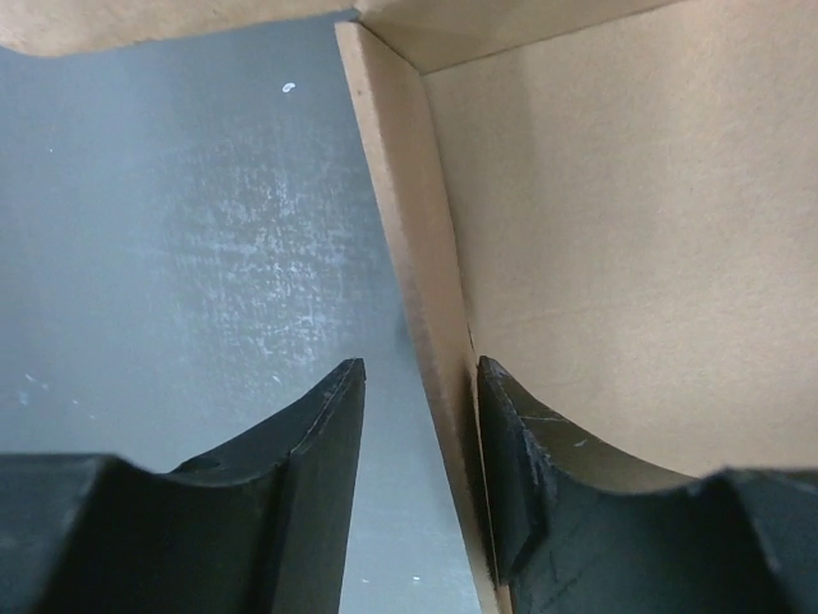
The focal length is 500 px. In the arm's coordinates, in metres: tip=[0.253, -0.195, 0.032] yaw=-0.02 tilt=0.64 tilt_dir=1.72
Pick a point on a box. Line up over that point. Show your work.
Box: pixel (594, 178)
Where the gripper would land: (426, 350)
Offset right in the image ≈ 0.050 m
Offset up in the image ≈ 0.056 m
Image right, in the arm's axes = (cos(yaw), sin(yaw)) = (cos(-0.02), sin(-0.02)) = (1.000, -0.020)
Image up, in the arm's axes = (-sin(yaw), cos(yaw)) = (0.020, 1.000)
Move = offset right · image right + offset up · image up = 0.050 · (1.000, -0.020) + 0.056 · (0.020, 1.000) = (0.051, 0.055) m
New position = tip + move = (0.253, -0.195) + (0.051, 0.055) = (0.304, -0.140) m
Distance to move = √(0.051² + 0.055²) = 0.075 m
Already lined up (within 0.02 m)? 0.075 ≥ 0.02, so no
